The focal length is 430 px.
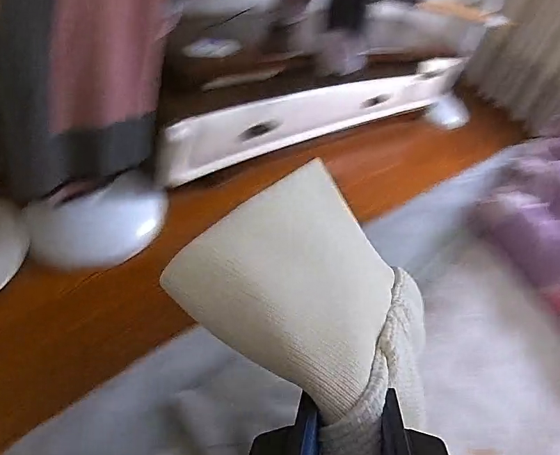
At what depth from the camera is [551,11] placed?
201.2 centimetres

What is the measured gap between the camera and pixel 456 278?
47.4 centimetres

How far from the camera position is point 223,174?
1285mm

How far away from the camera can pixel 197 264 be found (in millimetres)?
111

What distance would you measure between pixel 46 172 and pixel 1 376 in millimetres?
429

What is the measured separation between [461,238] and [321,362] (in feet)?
1.582

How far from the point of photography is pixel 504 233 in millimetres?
542

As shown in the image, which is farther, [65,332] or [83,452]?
[65,332]

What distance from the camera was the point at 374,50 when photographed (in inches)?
52.49

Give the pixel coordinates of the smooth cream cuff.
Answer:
(279, 275)

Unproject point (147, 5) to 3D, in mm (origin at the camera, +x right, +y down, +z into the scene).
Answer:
(-250, -405, 673)

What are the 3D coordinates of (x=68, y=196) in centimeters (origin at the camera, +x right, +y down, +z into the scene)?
(-49.4, -8.6, 90.4)

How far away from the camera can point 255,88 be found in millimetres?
1076

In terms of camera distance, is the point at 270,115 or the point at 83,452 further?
the point at 270,115

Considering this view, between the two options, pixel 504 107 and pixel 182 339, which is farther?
pixel 504 107

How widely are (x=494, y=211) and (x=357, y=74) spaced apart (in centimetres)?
89.3

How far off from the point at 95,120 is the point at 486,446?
82.8 cm

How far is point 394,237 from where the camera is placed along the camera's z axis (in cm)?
50.1
